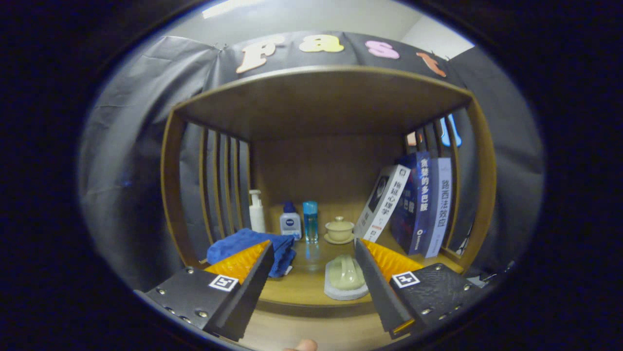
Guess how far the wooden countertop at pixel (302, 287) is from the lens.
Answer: 227 millimetres
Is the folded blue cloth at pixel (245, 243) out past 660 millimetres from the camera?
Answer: no
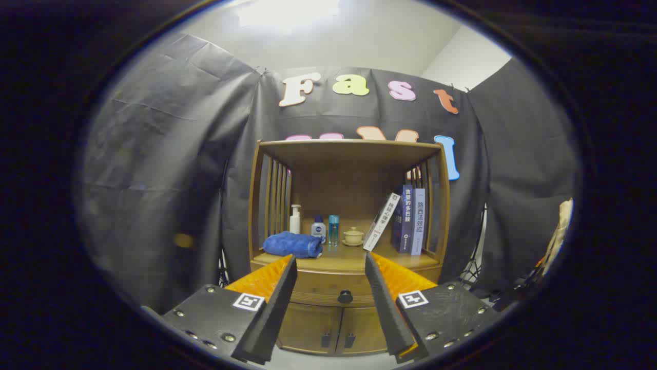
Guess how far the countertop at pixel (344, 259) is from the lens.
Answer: 474 millimetres
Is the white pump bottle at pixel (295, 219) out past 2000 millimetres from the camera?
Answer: no
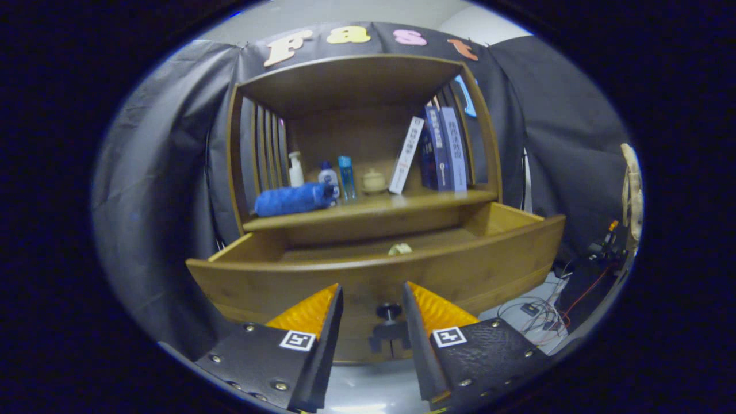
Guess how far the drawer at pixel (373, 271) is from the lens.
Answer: 156 millimetres
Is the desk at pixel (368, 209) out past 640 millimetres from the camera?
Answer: no
